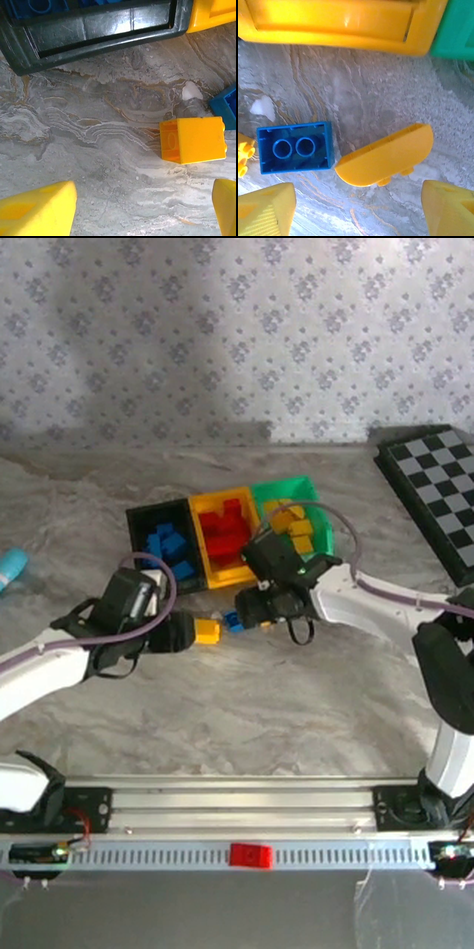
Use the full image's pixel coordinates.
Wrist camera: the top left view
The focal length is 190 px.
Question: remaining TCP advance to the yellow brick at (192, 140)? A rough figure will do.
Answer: 2 inches

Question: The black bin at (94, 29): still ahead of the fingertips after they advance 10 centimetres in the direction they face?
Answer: no

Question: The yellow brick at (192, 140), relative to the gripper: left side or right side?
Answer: right

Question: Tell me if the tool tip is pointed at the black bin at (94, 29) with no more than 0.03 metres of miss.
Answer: no

